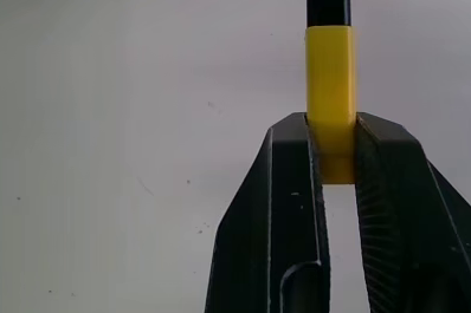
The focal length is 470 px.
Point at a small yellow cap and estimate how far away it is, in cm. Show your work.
Position in the image: (329, 71)
Endpoints: (331, 26), (331, 182)
Size in pixels = 182 - 26 = 156 px
Real size ≈ 3.1 cm
Distance = focal length · real size / size in pixels = 470 · 3.1 / 156 = 9.3 cm
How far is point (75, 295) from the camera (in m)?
0.157
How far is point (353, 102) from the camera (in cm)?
9.4
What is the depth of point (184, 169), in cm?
17.6
